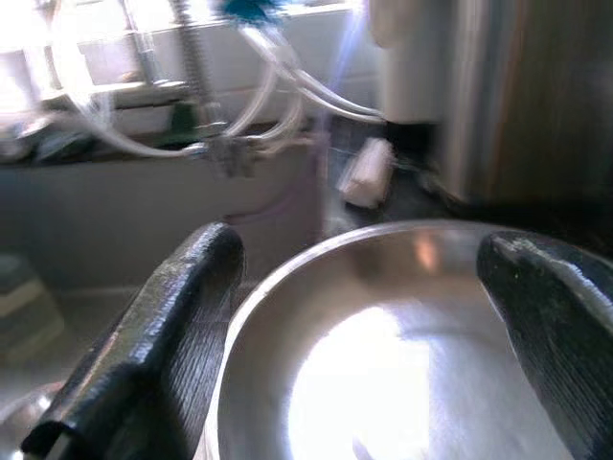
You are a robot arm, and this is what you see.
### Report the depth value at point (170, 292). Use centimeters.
6.5 cm.

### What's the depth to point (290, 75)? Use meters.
0.387 m.

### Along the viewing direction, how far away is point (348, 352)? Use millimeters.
176 mm.

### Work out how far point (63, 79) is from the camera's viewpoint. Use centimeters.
45.4 cm.

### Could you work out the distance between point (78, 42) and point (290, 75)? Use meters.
0.279 m.

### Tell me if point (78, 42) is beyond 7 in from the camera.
Yes.

